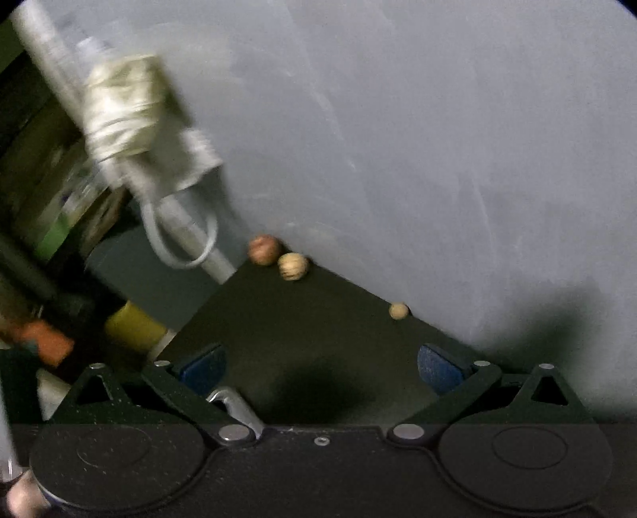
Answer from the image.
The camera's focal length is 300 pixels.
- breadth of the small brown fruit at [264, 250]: 3 in.
